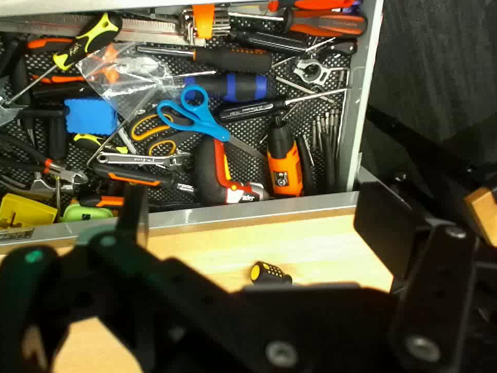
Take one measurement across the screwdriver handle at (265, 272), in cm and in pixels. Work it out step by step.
True size ≈ 5.6 cm
Opposite edges: (250, 272), (285, 273)
Apparent size = √((285 − 250)² + (273 − 272)²) = 35 px
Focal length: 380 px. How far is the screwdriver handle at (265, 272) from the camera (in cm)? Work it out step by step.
Distance = focal length × true size ÷ apparent size = 380 × 5.6 ÷ 35 = 60.8 cm
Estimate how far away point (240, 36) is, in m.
0.530
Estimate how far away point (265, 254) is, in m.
0.595
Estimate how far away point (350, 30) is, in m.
0.528
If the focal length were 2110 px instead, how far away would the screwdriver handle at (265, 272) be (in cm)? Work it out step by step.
Distance = focal length × true size ÷ apparent size = 2110 × 5.6 ÷ 35 = 337.6 cm
